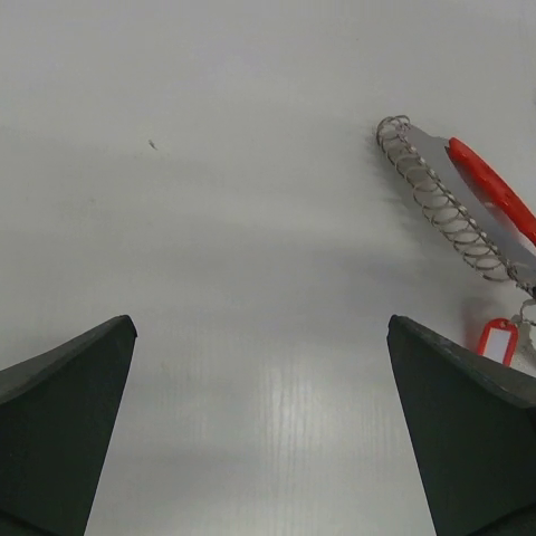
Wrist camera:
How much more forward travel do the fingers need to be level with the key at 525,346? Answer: about 7 cm
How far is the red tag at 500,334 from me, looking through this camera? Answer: about 29 cm
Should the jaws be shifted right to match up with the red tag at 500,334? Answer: yes
